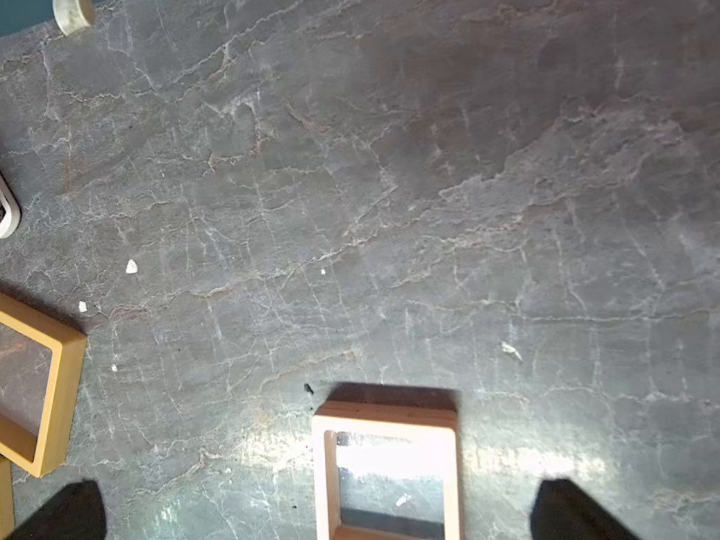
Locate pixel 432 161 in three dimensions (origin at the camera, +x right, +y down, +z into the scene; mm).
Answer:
(34, -50, 229)

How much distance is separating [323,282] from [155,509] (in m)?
0.18

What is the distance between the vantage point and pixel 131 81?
0.27 metres

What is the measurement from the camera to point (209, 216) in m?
0.26

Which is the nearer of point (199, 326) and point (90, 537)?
point (90, 537)

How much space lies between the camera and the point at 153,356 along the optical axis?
0.922ft

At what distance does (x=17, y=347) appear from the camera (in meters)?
0.31

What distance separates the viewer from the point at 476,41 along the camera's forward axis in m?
0.22

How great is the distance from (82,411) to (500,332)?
26.9 centimetres

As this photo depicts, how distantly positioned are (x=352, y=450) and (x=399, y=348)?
5.9 cm

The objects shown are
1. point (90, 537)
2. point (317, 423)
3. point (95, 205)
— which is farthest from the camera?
point (95, 205)

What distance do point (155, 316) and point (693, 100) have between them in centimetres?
28.6

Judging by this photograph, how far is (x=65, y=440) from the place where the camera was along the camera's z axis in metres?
0.30

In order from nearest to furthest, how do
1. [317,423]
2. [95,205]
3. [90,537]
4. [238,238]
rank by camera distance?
[90,537] < [317,423] < [238,238] < [95,205]

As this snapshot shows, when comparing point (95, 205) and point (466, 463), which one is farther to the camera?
point (95, 205)

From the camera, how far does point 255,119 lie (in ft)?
0.82

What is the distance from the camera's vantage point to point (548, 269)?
222 mm

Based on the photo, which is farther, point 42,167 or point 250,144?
point 42,167

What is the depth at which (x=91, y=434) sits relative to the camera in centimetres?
30.0

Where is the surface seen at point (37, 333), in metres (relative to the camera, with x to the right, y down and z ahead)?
(-0.207, 0.038, 0.279)

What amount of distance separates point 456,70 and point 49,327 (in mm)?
286

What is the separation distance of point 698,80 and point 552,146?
57 millimetres

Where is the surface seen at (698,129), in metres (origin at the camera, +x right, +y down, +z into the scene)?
(0.136, -0.054, 0.203)
